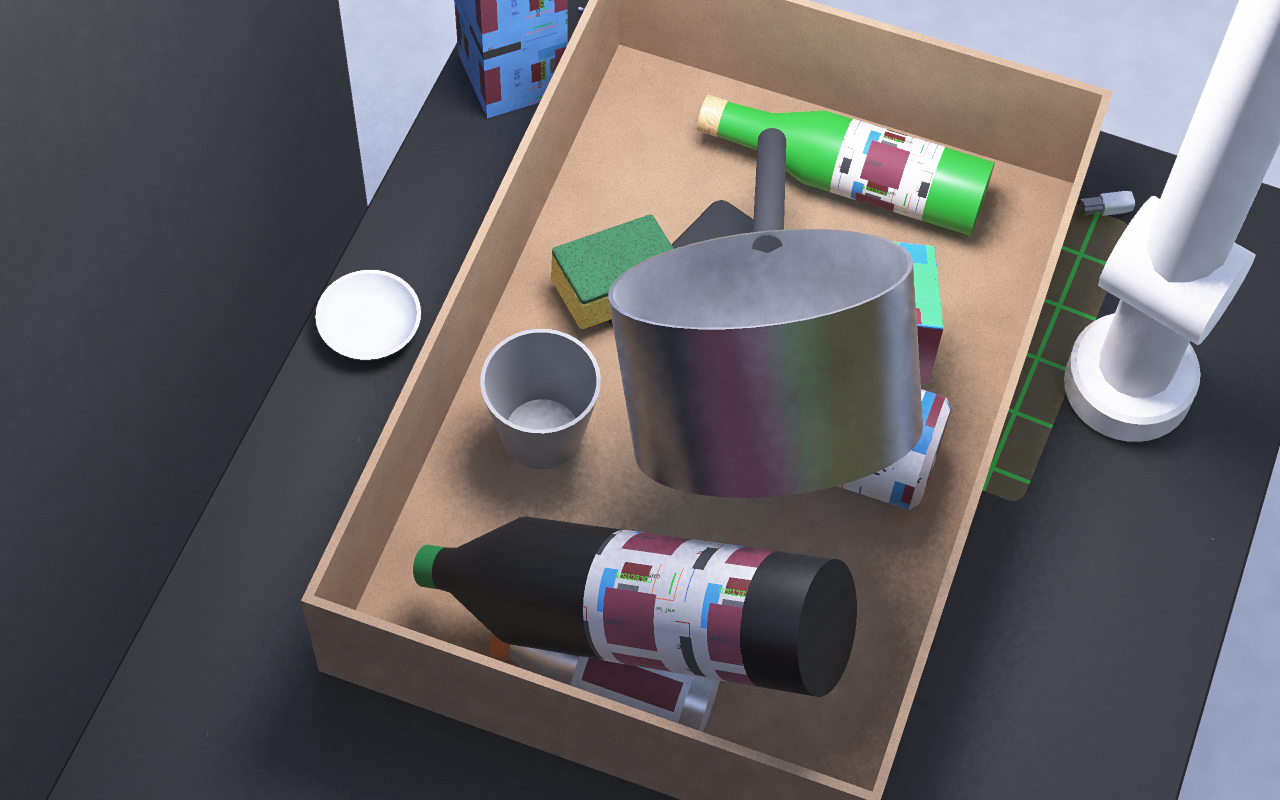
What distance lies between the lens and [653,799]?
159.0 cm

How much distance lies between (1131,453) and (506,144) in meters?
0.549

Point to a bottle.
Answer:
(656, 601)

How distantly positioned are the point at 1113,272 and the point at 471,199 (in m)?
0.520

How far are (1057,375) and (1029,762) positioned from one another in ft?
1.032

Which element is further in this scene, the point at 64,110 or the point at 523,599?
the point at 64,110

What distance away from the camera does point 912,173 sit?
1.778 m

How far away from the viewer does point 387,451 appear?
159.4 cm

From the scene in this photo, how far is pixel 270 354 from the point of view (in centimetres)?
230.4

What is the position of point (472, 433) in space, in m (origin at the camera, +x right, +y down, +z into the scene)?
(-0.125, 0.025, 1.722)

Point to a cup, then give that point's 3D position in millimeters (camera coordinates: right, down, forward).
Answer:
[541,395], at (-74, -3, 1730)

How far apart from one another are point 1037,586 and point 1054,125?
369mm

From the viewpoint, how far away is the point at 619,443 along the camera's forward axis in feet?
5.646

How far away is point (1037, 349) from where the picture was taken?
177.2 cm

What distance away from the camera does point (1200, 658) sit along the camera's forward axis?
1.650m

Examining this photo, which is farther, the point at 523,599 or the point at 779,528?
the point at 779,528

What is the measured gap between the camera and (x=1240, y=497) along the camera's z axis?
171.4cm

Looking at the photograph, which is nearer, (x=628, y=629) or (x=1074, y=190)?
(x=628, y=629)

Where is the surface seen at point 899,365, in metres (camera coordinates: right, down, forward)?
(0.165, -0.022, 1.472)
